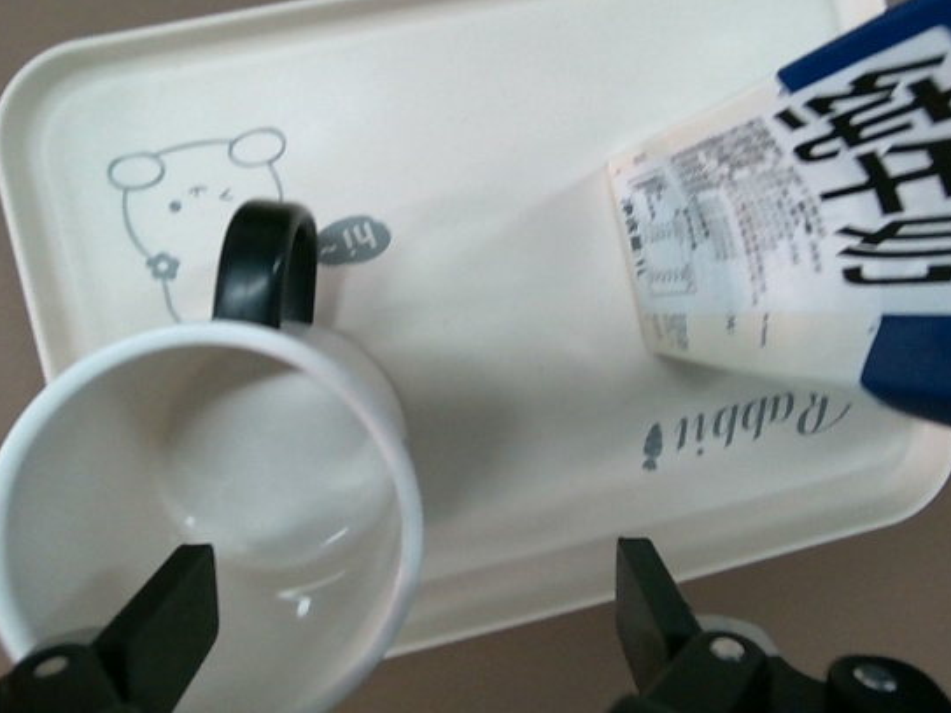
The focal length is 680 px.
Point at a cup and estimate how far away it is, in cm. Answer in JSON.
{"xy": [244, 433], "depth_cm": 23.1}
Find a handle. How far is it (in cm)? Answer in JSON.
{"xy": [268, 256], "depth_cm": 16.2}
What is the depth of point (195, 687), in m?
0.163
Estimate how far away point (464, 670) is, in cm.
24.3
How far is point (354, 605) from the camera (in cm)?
18.1
